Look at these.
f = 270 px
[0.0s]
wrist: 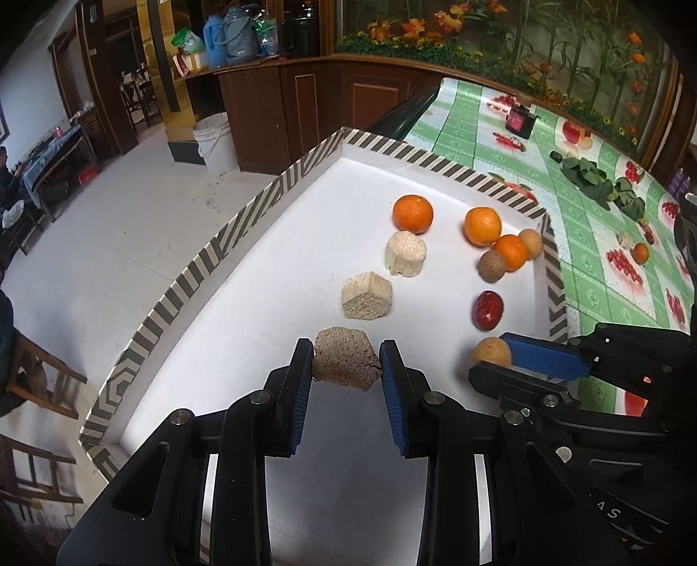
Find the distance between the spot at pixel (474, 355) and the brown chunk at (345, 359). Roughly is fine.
7cm.
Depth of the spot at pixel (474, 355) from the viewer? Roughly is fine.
13cm.
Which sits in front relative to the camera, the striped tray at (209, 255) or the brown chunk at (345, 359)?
The brown chunk.
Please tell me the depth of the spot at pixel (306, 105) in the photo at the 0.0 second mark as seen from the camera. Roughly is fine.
119cm.
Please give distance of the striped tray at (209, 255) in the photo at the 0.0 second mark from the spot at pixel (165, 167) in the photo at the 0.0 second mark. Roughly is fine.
239cm.
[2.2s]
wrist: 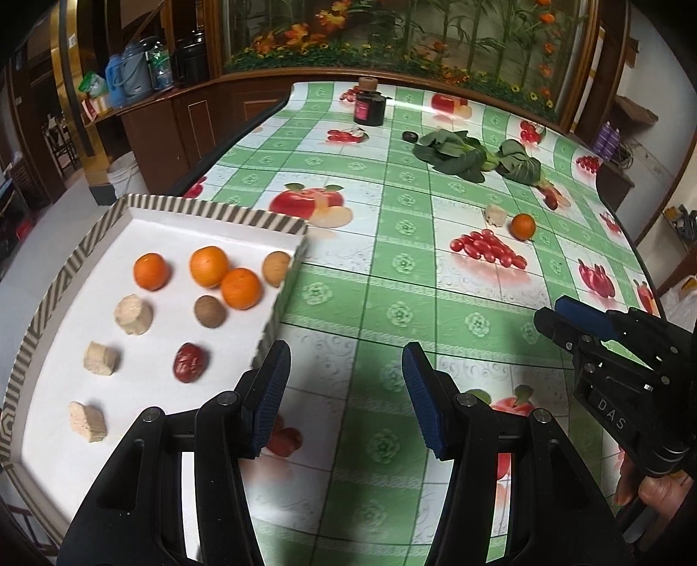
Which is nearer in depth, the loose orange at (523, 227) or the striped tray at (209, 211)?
The striped tray.
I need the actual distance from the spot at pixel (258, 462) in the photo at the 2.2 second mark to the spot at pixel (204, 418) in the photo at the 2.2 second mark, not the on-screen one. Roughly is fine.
10cm.
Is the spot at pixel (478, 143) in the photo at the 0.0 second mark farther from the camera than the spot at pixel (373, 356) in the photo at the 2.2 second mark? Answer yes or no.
Yes.
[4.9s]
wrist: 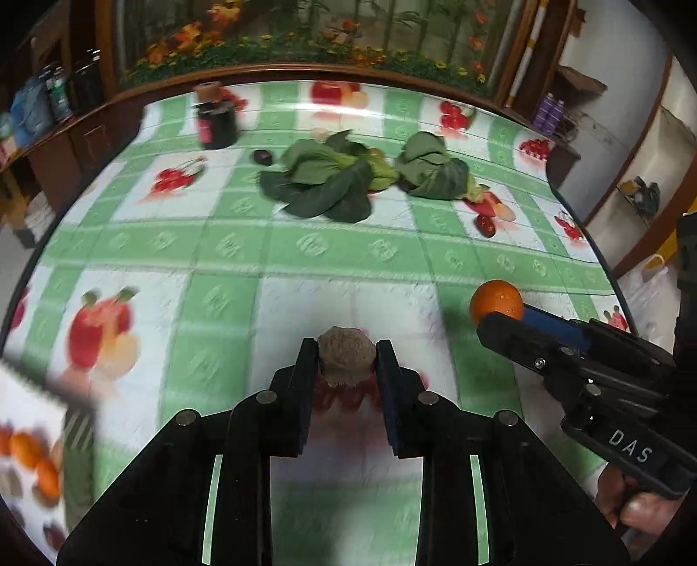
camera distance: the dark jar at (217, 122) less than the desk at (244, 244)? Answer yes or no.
No.
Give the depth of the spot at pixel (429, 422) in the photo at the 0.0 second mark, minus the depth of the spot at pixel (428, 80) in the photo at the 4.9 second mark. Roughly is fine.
-81cm.
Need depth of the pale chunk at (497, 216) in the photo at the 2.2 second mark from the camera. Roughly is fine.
27cm.
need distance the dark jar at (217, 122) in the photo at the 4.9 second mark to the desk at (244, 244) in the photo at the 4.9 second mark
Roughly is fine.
20cm.
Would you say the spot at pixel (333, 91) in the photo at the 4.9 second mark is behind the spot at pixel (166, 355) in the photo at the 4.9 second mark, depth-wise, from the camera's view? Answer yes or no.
Yes.
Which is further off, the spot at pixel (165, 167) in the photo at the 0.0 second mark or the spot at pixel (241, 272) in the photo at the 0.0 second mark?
The spot at pixel (165, 167) in the photo at the 0.0 second mark.
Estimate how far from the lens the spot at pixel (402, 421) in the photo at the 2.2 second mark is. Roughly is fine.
16cm.
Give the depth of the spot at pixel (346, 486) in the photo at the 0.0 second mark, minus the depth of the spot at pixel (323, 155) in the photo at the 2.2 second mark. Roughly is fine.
-24cm.
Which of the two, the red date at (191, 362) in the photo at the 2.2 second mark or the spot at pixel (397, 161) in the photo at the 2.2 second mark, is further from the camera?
The spot at pixel (397, 161) in the photo at the 2.2 second mark.
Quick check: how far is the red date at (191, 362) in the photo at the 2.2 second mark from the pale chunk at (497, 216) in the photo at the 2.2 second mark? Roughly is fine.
33cm.
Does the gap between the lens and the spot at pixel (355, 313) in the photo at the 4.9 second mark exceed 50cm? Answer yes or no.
No.
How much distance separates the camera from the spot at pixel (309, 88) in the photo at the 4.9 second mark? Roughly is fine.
33cm.
